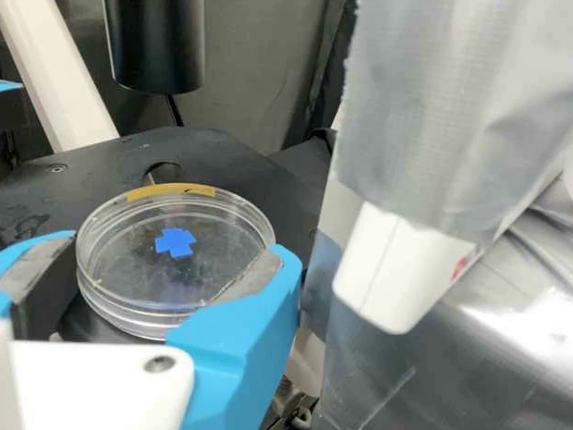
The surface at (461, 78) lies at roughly 2.8 in from the camera.
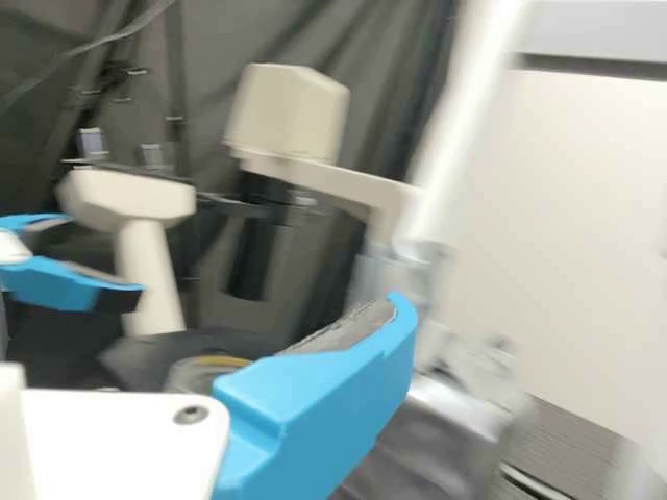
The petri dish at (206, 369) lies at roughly 16.2 in from the camera.
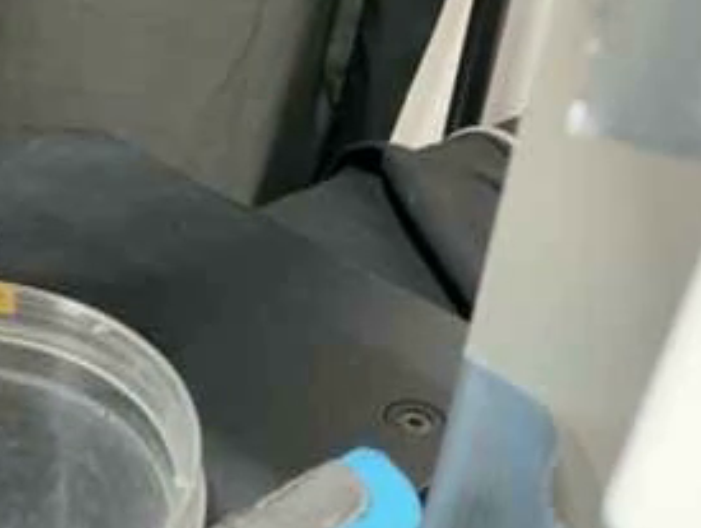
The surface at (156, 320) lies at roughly 9.8 in from the camera.
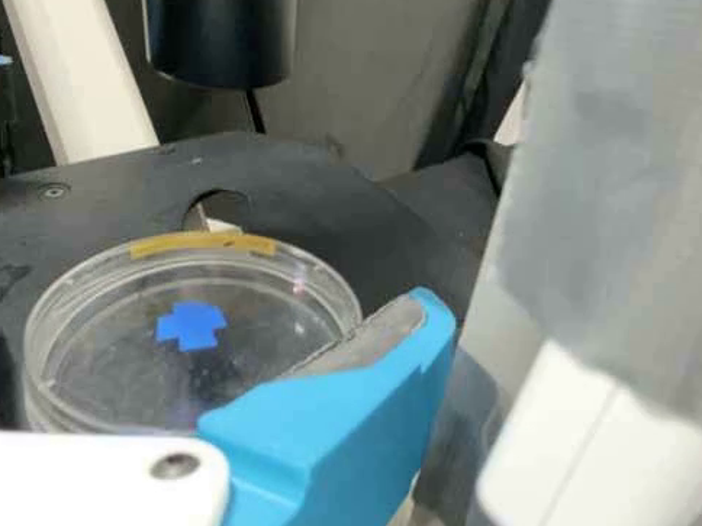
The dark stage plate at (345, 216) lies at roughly 11.4 in from the camera.
